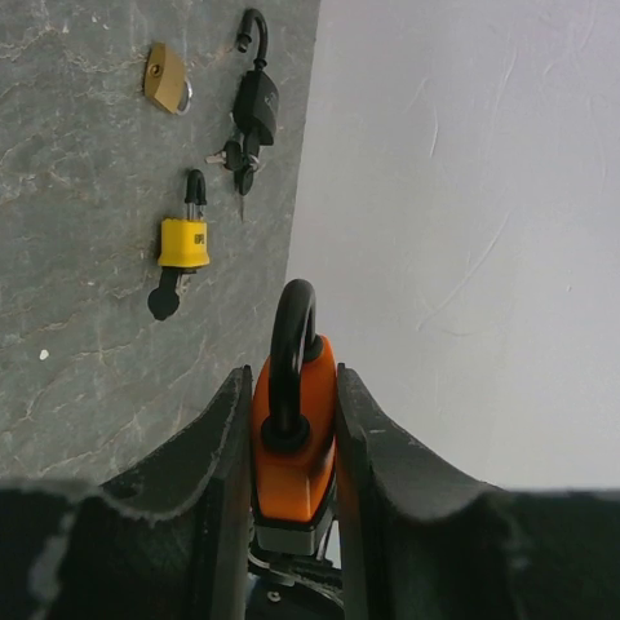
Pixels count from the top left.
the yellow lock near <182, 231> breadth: 34 mm.
